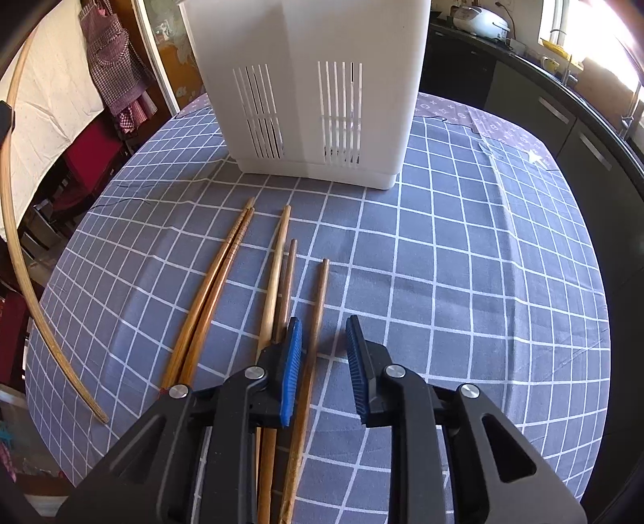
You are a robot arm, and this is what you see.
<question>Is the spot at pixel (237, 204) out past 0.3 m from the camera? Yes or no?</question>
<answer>no</answer>
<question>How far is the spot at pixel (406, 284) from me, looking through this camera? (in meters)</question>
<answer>approximately 0.140 m</answer>
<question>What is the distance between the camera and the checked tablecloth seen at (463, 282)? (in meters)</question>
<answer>approximately 0.138 m</answer>
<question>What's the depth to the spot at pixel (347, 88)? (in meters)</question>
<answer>approximately 0.110 m</answer>
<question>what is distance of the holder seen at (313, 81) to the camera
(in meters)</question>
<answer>approximately 0.110 m</answer>
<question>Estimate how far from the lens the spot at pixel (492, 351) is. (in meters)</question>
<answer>approximately 0.115 m</answer>
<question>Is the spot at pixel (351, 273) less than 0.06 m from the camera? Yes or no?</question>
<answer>no</answer>
